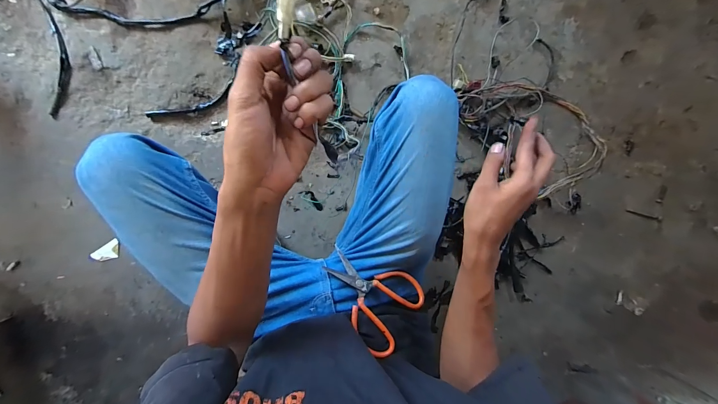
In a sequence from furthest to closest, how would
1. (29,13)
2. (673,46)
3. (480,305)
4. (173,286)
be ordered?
1. (673,46)
2. (29,13)
3. (173,286)
4. (480,305)

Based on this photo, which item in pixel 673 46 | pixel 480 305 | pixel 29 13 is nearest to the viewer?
pixel 480 305

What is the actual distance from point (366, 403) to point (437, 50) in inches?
31.88

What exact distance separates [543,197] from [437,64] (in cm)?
45.1

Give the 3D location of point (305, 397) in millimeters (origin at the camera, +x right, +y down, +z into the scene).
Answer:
(-59, 214, 333)

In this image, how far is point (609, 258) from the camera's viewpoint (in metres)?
0.883

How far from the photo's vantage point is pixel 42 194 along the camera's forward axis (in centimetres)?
72.4

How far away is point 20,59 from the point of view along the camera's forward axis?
70.9 cm

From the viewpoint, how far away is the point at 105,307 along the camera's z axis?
755 millimetres

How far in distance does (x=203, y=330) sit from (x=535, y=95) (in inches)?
36.03

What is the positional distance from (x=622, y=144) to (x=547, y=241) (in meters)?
0.349

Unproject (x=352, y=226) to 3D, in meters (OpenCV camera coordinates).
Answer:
(-0.011, 0.045, 0.551)

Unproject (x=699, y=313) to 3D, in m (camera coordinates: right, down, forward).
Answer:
(1.005, 0.329, 0.893)

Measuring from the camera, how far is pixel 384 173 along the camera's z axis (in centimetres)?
48.2

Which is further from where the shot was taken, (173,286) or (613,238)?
(613,238)

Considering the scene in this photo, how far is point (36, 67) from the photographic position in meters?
0.709

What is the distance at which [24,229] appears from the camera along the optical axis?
2.390 ft

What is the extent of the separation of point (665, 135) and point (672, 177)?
0.130 meters

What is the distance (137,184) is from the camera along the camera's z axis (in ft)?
1.293

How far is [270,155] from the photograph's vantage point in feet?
0.878

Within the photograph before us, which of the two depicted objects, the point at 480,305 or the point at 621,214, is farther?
the point at 621,214

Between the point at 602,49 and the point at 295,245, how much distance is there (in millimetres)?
991

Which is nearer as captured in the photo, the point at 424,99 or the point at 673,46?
the point at 424,99
